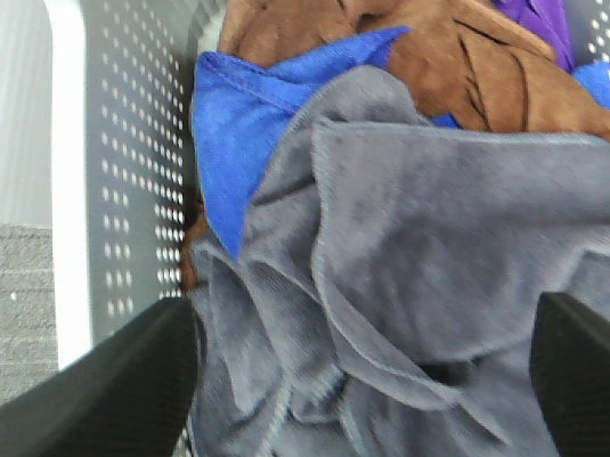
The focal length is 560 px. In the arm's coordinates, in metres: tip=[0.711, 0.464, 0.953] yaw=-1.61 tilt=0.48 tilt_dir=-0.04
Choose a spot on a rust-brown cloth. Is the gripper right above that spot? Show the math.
Rust-brown cloth: pixel (470, 64)
Going straight down, the gripper lands at: (354, 292)
Offset right in the picture ≈ 0.060 m
Offset up in the picture ≈ 0.119 m
Picture right, in the arm's axes = (cos(yaw), sin(yaw)) = (cos(-1.61), sin(-1.61)) = (-0.039, -0.999)
Picture up, in the arm's axes = (-sin(yaw), cos(yaw)) = (0.999, -0.039)
Move = offset right × picture right + offset up × picture up = 0.060 × (-0.039, -0.999) + 0.119 × (0.999, -0.039) = (0.117, -0.065) m
Target = tip + move = (0.711, 0.464) + (0.117, -0.065) = (0.828, 0.399) m
Distance to move = √(0.117² + (-0.065)²) = 0.134 m
Lined up (within 0.02 m)? 0.134 ≥ 0.02, so no
